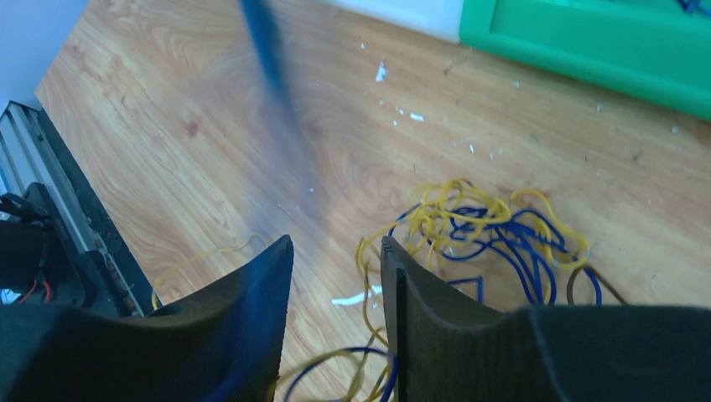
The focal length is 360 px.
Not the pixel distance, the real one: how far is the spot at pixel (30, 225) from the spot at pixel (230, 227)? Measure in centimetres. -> about 24 cm
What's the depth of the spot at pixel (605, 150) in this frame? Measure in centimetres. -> about 16 cm
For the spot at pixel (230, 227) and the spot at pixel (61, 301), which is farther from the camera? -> the spot at pixel (61, 301)
